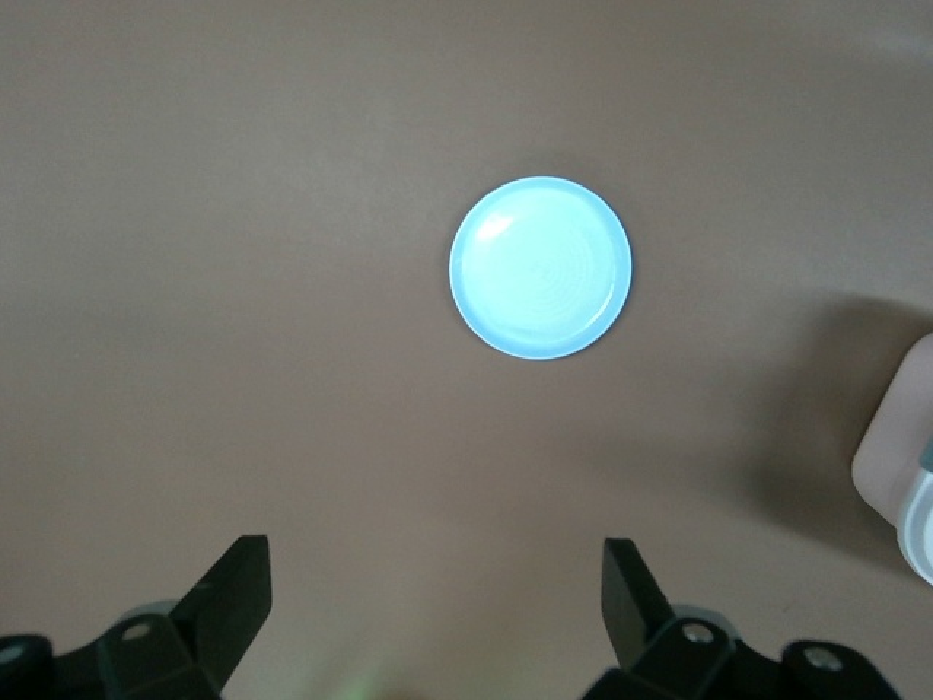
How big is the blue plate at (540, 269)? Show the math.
Actual size ≈ 18.5 cm
Edges: (475, 332), (604, 203)
Apparent size = √((604 - 475)² + (332 - 203)²) = 182 px
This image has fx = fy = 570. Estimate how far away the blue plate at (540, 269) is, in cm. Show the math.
Depth = focal length × actual size / apparent size = 570 × 18.5 / 182 = 57.9 cm
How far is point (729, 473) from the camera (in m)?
0.602
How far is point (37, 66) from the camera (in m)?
0.639
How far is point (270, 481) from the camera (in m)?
0.679
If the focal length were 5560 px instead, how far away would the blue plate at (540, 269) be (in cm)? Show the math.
Depth = focal length × actual size / apparent size = 5560 × 18.5 / 182 = 565.2 cm
